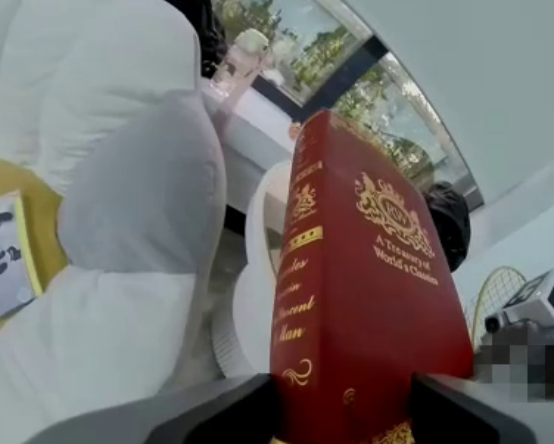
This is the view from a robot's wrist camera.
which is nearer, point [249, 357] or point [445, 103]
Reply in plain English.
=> For point [249, 357] versus point [445, 103], closer to the camera is point [249, 357].
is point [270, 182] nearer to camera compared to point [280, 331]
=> no
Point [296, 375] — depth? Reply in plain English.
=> Looking through the camera, point [296, 375] is about 2.8 in away.
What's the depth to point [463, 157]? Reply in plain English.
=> As far as I can tell, point [463, 157] is 28.1 in from the camera.
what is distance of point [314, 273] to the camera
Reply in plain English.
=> The camera sees point [314, 273] at a depth of 3.7 in.
